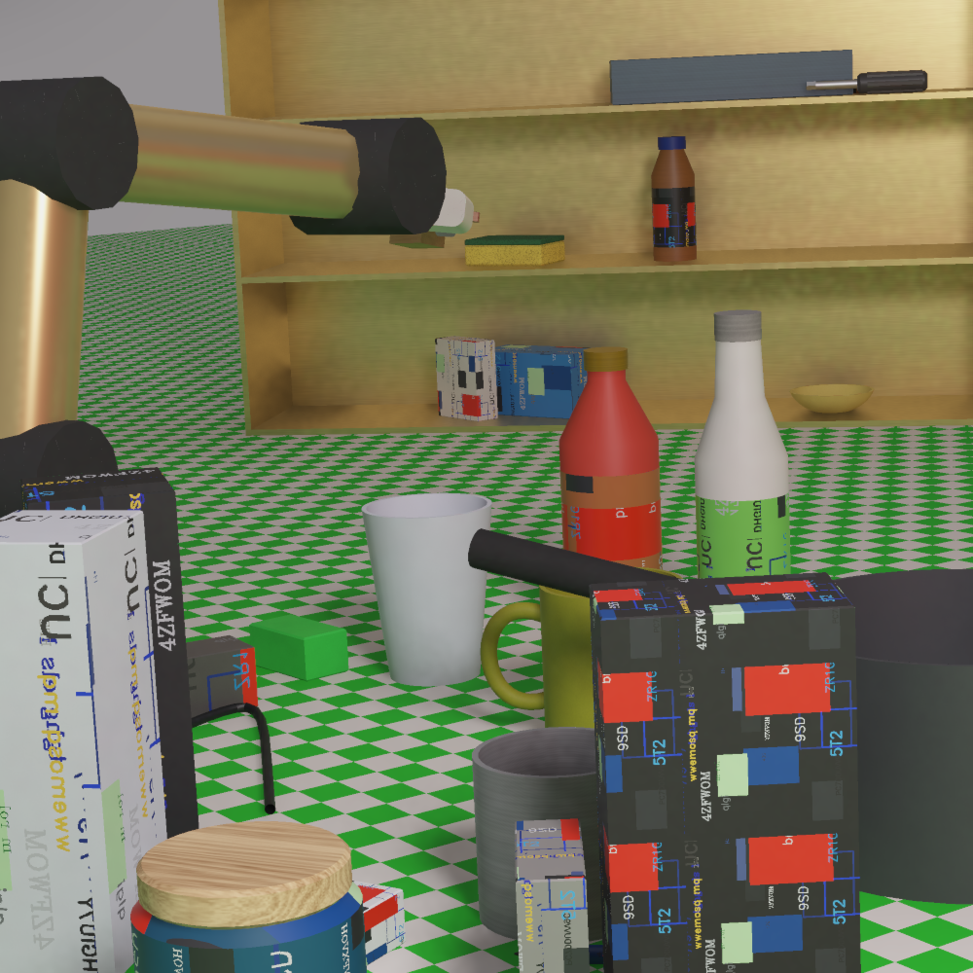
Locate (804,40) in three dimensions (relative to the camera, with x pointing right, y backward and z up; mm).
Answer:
(350, -2516, 491)

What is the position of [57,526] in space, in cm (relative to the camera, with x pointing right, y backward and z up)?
(-19.0, -101.5, -1.8)

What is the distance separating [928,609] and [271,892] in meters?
0.519

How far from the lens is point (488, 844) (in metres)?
1.046

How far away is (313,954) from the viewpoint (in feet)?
2.738

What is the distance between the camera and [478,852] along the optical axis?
106.0cm

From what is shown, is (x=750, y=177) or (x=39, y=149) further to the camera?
(x=750, y=177)

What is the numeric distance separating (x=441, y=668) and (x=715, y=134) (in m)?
1.228

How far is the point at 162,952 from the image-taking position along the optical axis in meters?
0.835

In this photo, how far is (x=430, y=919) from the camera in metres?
1.072

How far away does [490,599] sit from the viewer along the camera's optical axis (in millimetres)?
1708

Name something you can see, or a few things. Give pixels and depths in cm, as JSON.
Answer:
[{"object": "cup", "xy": [428, 584], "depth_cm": 145.6}, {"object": "jar", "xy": [248, 902], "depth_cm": 82.5}]

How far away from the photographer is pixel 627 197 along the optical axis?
2584 mm

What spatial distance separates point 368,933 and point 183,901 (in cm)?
20.3

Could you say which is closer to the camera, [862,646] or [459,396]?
[862,646]

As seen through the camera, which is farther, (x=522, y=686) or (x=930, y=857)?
(x=522, y=686)

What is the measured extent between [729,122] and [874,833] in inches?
62.39

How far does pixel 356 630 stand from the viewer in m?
1.631
